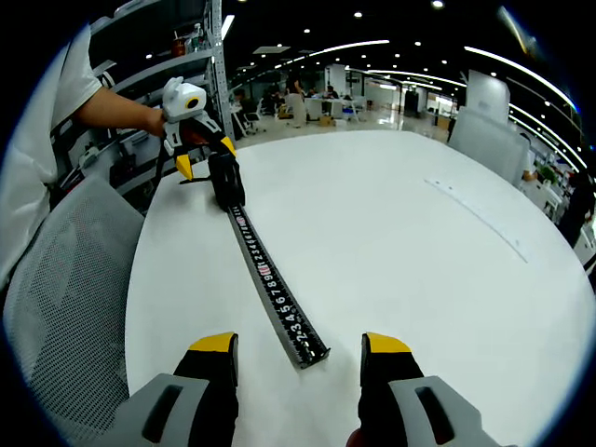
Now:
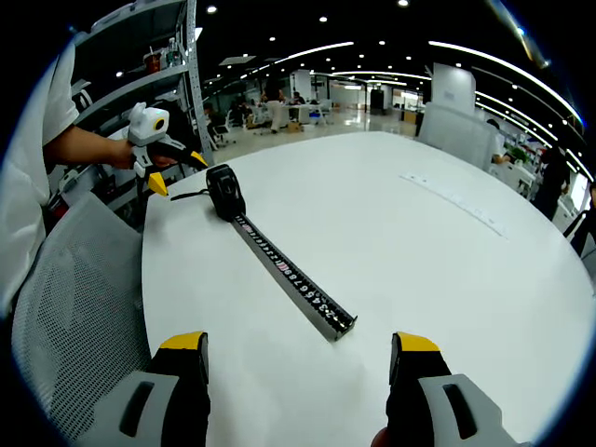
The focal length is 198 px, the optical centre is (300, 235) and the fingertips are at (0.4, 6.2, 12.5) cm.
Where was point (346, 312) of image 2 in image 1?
[320, 339]
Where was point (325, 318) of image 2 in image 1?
[294, 342]
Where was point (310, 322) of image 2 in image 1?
[279, 340]
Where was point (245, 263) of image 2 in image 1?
[230, 260]
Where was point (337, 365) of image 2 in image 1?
[301, 394]
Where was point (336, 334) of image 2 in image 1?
[302, 363]
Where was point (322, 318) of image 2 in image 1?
[290, 341]
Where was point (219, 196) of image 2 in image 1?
[219, 183]
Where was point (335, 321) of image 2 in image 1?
[305, 347]
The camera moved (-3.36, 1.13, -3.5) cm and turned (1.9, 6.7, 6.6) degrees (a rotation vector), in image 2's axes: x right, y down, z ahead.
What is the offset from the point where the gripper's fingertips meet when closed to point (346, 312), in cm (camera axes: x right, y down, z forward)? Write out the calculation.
In image 1: (320, 339)
Lens distortion: small
Without the rotation = (320, 339) rotated by (-1.9, -6.7, -6.6) degrees = (309, 345)
Disparity in x = 309 - 346 = -37 px
Pixels from centre = 309 - 300 = 9 px
Depth = (focal length * move right - pixels from centre * move ahead) / disparity = (198 * (-3.36) - 9 * (-3.5)) / (-37) = (-665.28 - (-31.5)) / (-37) = -633.78 / (-37) = 17.1 cm
Right of the camera: about 4.2 cm
Down from the camera: about 7.2 cm
Offset = (right, down, depth) - fingertips = (4.2, 7.2, 17.1) - (0.4, 6.2, 12.5) = (3.8, 1.0, 4.6) cm
Would the fingertips close on that exact spot? no
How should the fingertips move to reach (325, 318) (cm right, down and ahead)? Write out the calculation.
In image 1: (294, 342)
Lens distortion: small
Without the rotation = (294, 342) rotated by (-1.9, -6.7, -6.6) degrees = (283, 353)
Disparity in x = 283 - 325 = -42 px
Pixels from centre = 283 - 300 = -17 px
Depth = (focal length * move right - pixels from centre * move ahead) / disparity = (198 * (-3.36) - (-17) * (-3.5)) / (-42) = (-665.28 - 59.5) / (-42) = -724.78 / (-42) = 17.3 cm
Right of the camera: about 2.3 cm
Down from the camera: about 7.8 cm
Offset = (right, down, depth) - fingertips = (2.3, 7.8, 17.3) - (0.4, 6.2, 12.5) = (1.9, 1.6, 4.8) cm
Would the fingertips close on that exact spot? no
